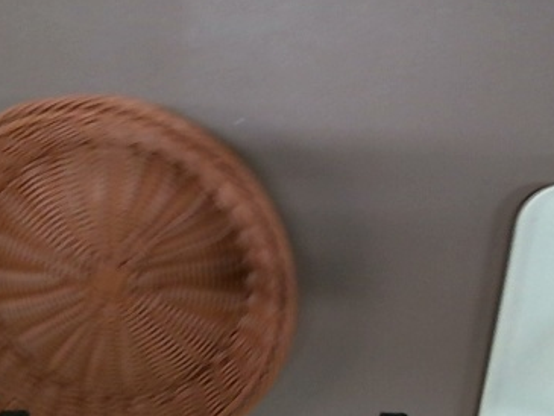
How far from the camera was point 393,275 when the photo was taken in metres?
0.48

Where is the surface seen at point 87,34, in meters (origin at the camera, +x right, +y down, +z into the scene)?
(-0.143, -0.131, 0.442)

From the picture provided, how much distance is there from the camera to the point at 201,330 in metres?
0.48

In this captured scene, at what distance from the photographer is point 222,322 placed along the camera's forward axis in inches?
18.78

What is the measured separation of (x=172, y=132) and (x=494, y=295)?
0.29m

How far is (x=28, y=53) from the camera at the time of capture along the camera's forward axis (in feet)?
1.46

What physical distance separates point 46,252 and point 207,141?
17.9cm

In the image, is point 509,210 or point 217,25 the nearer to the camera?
point 217,25

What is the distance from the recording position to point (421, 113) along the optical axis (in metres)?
0.46

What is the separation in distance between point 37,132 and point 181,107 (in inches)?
4.23

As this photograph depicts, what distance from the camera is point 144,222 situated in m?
0.46

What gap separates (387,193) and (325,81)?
0.328 ft

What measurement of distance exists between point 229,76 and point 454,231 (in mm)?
215

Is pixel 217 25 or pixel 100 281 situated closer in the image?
pixel 217 25

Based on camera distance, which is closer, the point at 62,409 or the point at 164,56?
the point at 164,56

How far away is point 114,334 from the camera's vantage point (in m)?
0.48

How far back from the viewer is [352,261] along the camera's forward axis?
1.578 ft

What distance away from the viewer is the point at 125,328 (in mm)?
482

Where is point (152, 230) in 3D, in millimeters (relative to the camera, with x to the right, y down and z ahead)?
(-98, 18, 460)

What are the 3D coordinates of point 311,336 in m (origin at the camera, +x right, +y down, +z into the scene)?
(0.029, 0.109, 0.496)

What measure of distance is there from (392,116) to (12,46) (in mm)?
294
